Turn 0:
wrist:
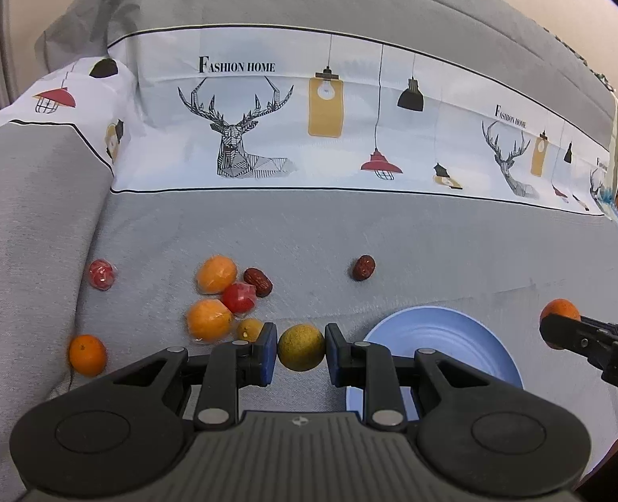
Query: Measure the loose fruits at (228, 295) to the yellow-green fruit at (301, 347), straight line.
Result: about 15.7 cm
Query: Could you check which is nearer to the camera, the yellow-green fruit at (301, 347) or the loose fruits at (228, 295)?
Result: the yellow-green fruit
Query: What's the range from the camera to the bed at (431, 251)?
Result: about 38.4 cm
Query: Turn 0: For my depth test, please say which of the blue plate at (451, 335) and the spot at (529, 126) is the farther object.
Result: the spot at (529, 126)
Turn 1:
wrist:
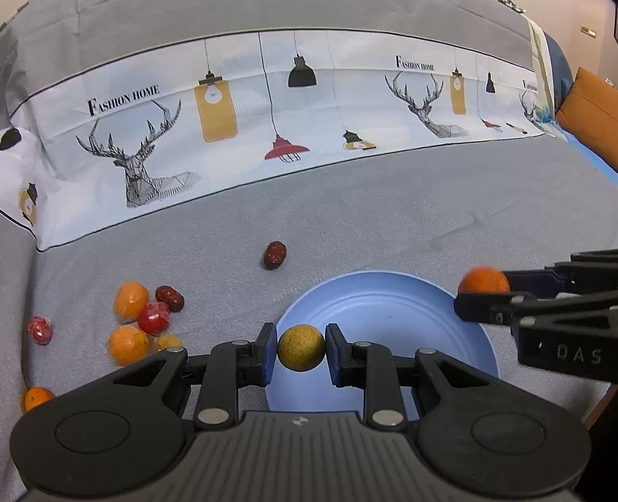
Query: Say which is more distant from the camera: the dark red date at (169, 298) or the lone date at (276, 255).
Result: the lone date
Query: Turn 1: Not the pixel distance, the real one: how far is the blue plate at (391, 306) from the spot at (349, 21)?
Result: about 56.1 cm
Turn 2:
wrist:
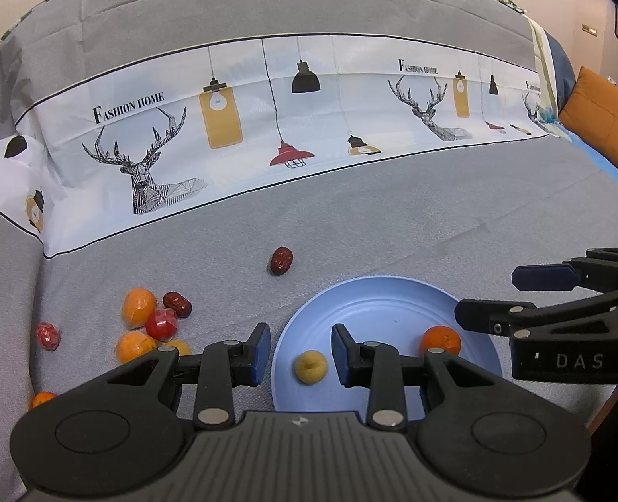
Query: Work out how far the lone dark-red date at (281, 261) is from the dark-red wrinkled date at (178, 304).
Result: about 11.9 cm
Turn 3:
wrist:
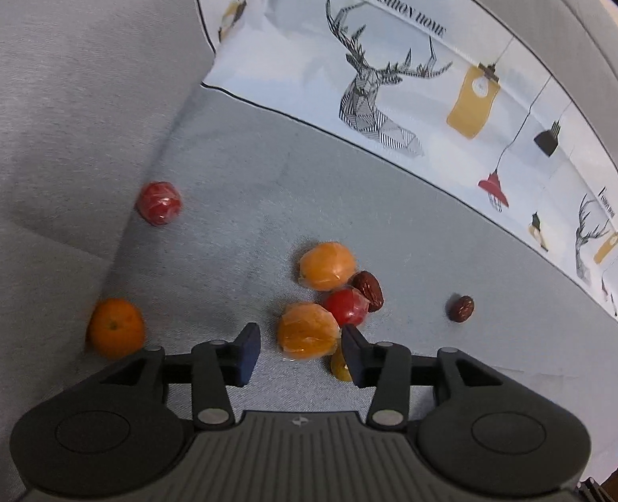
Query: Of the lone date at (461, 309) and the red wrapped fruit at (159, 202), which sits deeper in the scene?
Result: the lone date
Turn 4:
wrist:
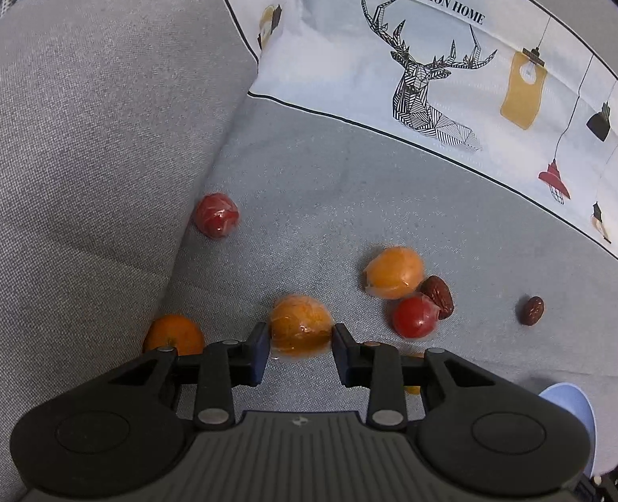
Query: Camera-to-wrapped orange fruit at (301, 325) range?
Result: about 15.1 cm
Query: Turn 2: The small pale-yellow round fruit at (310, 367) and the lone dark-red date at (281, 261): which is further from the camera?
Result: the lone dark-red date
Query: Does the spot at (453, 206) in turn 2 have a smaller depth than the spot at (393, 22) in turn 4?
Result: no
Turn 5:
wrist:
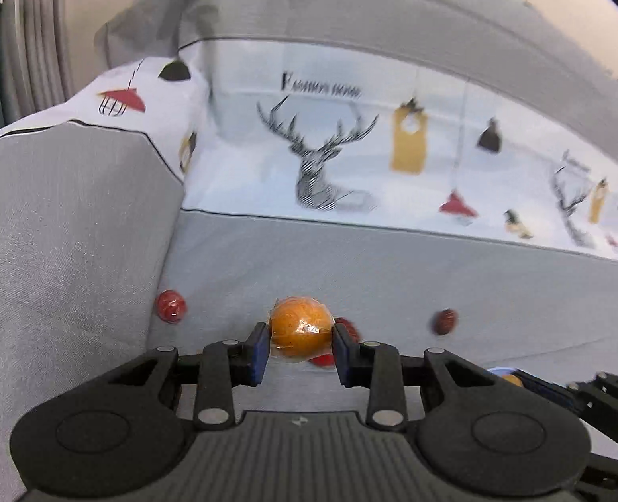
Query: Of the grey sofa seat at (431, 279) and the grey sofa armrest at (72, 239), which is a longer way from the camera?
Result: the grey sofa seat
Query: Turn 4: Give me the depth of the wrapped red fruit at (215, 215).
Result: about 19.5 cm
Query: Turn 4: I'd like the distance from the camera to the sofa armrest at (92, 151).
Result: about 10.9 cm
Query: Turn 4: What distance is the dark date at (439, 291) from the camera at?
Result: about 20.7 cm
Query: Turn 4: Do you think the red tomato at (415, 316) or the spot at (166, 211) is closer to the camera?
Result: the spot at (166, 211)
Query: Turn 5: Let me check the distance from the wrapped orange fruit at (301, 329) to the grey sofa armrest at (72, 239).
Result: about 18.4 cm
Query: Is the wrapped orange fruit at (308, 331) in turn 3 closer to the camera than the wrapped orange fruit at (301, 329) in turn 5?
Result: no
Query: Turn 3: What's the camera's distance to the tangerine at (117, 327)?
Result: about 14.3 cm
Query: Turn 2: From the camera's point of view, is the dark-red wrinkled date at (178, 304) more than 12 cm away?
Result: yes
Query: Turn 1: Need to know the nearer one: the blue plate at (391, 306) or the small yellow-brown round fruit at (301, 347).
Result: the small yellow-brown round fruit
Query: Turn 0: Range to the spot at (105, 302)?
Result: about 25.6 cm
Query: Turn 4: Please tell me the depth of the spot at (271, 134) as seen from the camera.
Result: about 26.2 cm
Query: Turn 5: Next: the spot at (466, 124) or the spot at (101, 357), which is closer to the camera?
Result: the spot at (101, 357)
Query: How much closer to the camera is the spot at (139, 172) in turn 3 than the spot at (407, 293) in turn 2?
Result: 11.7 cm
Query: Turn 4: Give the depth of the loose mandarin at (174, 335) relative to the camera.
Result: about 15.4 cm
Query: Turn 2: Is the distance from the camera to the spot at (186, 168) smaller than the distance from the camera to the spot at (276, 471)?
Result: no
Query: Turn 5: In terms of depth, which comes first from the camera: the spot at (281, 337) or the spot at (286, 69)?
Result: the spot at (281, 337)
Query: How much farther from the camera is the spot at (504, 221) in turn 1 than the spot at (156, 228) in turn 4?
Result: 23.6 cm
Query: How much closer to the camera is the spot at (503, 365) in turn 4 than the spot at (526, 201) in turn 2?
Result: 23.0 cm
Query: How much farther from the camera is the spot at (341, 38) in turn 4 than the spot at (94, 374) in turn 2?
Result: 9.4 cm
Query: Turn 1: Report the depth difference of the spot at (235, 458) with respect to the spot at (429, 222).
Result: about -33.6 cm
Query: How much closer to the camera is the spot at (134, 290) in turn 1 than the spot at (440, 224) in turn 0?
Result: 17.2 cm
